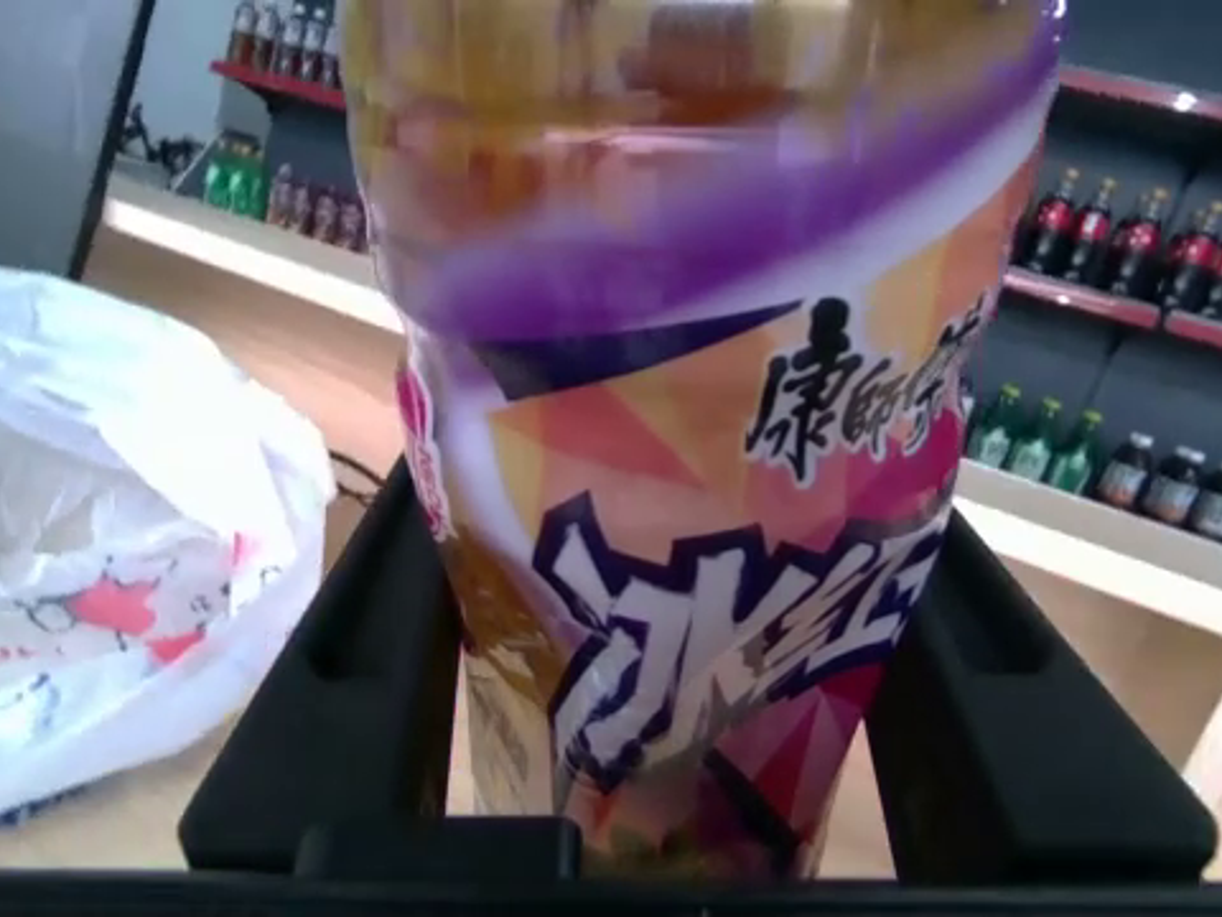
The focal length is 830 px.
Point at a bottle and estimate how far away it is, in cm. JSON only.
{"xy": [1090, 233], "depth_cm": 158.8}
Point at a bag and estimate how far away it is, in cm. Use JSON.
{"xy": [57, 487], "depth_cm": 47.9}
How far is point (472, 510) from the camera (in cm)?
7.8
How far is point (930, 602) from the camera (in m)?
0.090
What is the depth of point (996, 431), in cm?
171.9
